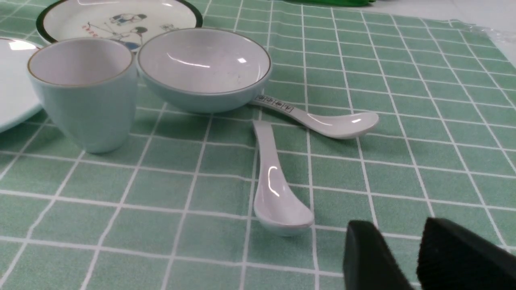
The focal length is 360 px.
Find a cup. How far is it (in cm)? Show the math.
Location: (81, 69)
Edge pixels: (75, 39), (99, 152)
Size in the image = sqrt((99 - 75)^2 + (152 - 39)^2) = 116 px
Actual size: about 9.2 cm
Depth = focal length * actual size / size in the image = 360 * 9.2 / 116 = 28.6 cm
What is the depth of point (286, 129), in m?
0.352
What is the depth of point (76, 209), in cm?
26.3
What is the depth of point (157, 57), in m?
0.361
